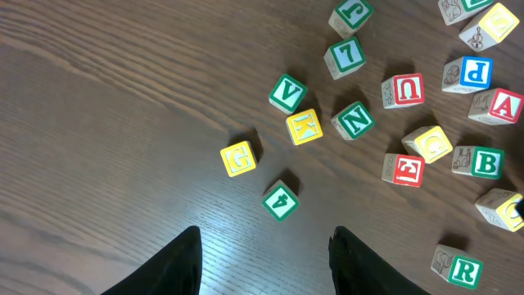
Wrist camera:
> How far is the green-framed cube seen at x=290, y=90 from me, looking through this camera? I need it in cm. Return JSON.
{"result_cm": 27.2}
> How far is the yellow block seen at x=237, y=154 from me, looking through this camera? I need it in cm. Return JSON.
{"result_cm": 27.5}
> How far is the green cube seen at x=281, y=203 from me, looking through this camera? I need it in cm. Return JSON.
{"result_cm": 27.4}
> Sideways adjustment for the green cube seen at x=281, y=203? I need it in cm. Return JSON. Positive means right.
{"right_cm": 1.8}
